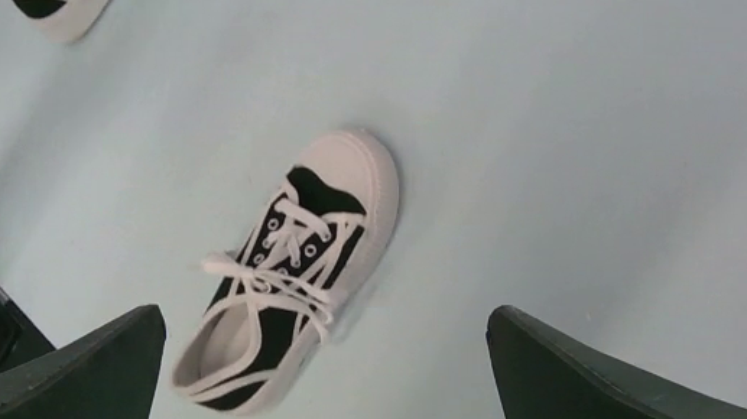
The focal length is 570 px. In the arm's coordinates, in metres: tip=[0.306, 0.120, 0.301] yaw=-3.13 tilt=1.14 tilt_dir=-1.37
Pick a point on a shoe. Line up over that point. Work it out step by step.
Shoe: at (320, 237)
Spot straight below the gripper: (482, 352)
Gap right in the picture ≈ -0.105 m
Gap up in the picture ≈ 0.083 m
Picture right, in the arm's axes = (cos(yaw), sin(yaw)) = (cos(-3.13), sin(-3.13)) = (-1.000, -0.012)
Picture up, in the arm's axes = (-sin(yaw), cos(yaw)) = (0.012, -1.000)
Move = gap right · picture right + gap up · picture up = -0.105 · (-1.000, -0.012) + 0.083 · (0.012, -1.000) = (0.106, -0.082) m
New position = tip + move = (0.306, 0.120) + (0.106, -0.082) = (0.412, 0.038) m
Length of the move = √(0.106² + (-0.082)²) = 0.134 m
Lined up to begin with (within 0.02 m)? 0.134 ≥ 0.02, so no
